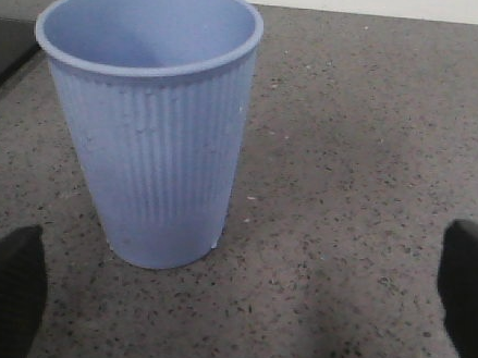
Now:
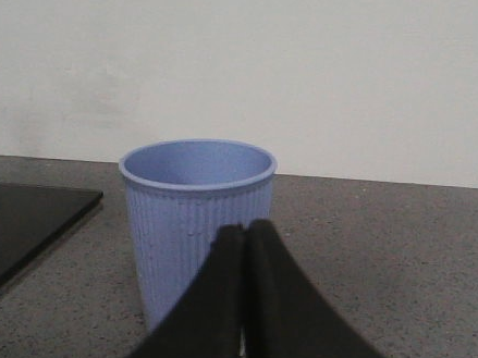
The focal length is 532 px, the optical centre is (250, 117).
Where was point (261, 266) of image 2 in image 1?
on the gripper
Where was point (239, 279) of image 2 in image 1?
on the gripper
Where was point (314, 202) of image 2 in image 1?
[307, 44]
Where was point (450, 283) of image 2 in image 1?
[460, 152]
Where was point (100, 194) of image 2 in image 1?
hidden
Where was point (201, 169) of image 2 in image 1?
[162, 23]
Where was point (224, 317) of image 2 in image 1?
on the gripper
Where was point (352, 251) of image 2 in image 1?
[348, 109]
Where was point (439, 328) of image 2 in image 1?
[445, 211]
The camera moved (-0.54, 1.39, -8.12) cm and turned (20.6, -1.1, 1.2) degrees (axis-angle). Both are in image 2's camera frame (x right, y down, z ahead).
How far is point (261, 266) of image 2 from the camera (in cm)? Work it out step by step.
In image 1: it moves with the camera, so can't triangulate
Depth ≈ 8.7 cm
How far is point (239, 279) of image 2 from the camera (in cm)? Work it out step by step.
In image 1: it moves with the camera, so can't triangulate
Depth ≈ 8.4 cm
